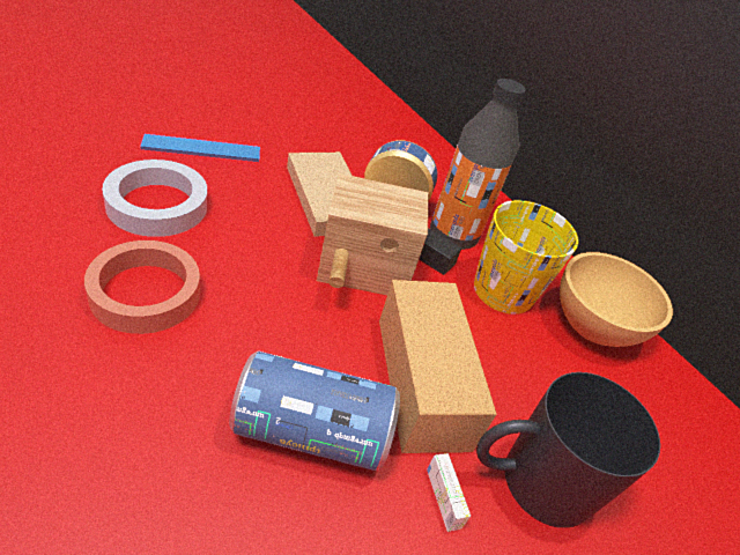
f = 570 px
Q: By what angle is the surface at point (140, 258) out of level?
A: 90 deg
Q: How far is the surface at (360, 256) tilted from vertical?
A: 0 deg
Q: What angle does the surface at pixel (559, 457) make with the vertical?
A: 1 deg
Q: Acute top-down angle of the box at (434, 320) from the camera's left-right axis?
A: 83 deg
